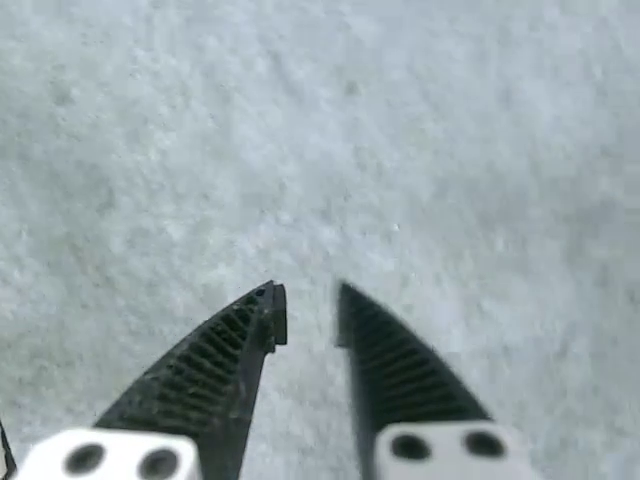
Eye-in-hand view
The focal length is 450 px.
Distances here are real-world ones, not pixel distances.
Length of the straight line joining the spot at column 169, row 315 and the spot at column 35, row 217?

The distance is about 82 mm.

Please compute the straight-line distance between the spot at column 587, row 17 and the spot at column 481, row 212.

Straight line: 93 mm.

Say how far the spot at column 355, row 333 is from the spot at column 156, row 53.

Roughly 161 mm.

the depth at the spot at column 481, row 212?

Maybe 219 mm.

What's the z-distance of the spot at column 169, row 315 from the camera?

Approximately 242 mm.

